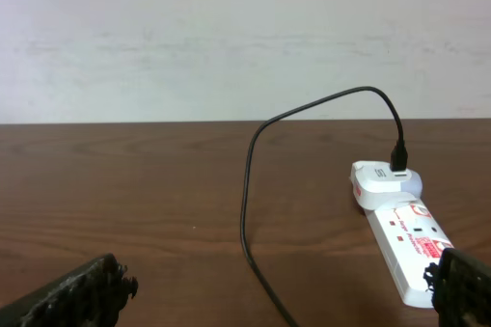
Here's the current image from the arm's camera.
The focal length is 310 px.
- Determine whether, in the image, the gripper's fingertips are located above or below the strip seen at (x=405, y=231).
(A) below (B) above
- (A) below
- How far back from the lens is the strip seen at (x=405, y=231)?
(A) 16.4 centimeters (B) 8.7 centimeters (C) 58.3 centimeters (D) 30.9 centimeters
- (D) 30.9 centimeters
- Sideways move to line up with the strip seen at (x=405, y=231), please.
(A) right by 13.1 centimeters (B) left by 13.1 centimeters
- (A) right by 13.1 centimeters
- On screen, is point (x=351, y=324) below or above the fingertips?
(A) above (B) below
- (B) below
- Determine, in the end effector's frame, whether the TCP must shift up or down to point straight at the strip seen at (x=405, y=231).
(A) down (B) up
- (A) down
